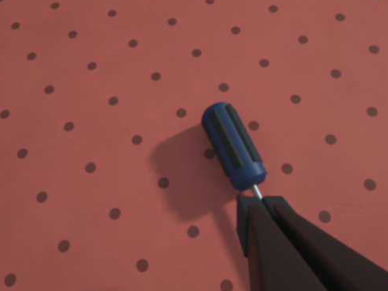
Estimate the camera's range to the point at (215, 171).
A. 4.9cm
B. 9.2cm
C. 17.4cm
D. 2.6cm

C

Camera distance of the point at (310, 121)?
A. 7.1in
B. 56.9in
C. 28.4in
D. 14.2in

A

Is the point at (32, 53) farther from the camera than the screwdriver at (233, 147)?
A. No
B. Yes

B

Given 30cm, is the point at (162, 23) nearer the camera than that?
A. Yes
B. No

A

